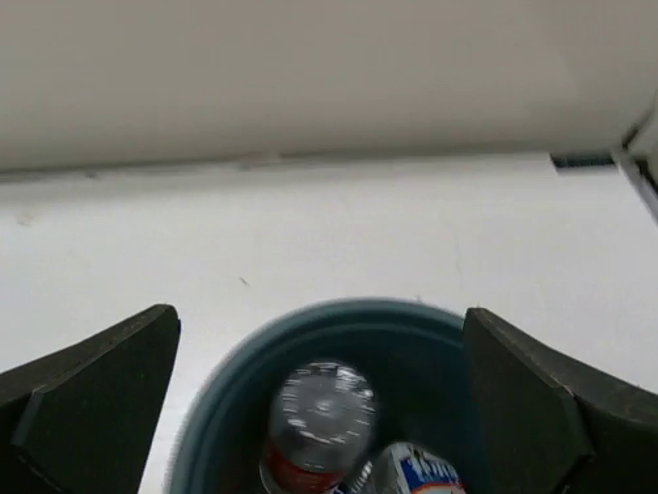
### Need the closer of the blue-white label and the point at (25, 206) to the camera.
the blue-white label

### Find the red-labelled bottle and give the pixel.
(313, 446)

### For the log: distance between the point at (194, 123) and the point at (169, 50)?
about 0.106 m

### Which sits closer to the camera, the point at (1, 75) or the point at (133, 361), in this frame?
the point at (133, 361)

